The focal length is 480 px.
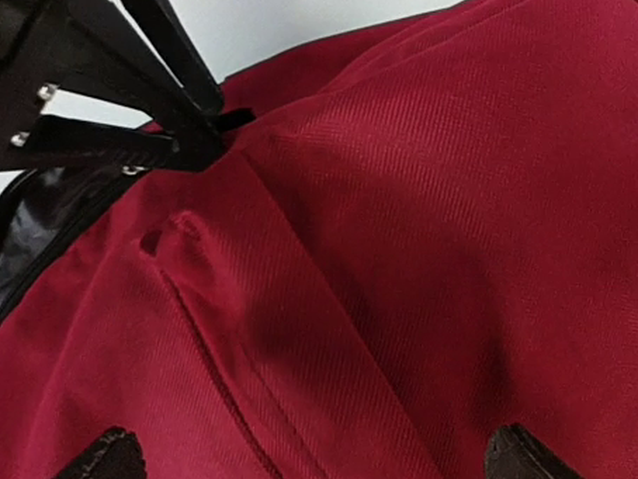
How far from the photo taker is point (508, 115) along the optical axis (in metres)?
0.133

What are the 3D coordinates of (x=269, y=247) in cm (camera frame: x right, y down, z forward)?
(-1.3, 0.2, 13.0)

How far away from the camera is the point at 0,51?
0.086 metres

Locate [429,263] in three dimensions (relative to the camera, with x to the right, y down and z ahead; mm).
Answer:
(31, 7, 135)

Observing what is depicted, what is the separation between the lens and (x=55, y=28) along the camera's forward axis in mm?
91

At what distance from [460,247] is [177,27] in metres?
0.111

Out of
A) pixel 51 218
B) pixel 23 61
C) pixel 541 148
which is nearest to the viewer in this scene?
pixel 23 61

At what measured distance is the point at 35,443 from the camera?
14.8 cm

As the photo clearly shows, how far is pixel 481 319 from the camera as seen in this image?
132mm

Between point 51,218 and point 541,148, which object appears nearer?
point 541,148

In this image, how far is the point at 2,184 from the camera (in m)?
0.270

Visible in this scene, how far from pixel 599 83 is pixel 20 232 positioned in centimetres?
23.4

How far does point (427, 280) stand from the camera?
0.135 meters

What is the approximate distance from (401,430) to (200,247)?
7.5 centimetres

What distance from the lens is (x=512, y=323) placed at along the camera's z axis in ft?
0.428

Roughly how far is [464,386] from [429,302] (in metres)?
0.027

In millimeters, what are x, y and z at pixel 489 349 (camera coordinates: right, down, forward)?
(49, 32, 132)

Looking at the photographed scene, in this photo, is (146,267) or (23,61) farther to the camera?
(146,267)

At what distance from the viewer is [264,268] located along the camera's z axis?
130 millimetres

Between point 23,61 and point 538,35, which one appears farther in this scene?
point 538,35

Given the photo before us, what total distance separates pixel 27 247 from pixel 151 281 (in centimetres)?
8.1

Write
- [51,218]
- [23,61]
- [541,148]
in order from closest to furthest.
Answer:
[23,61] → [541,148] → [51,218]

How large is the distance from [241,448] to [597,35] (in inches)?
6.97
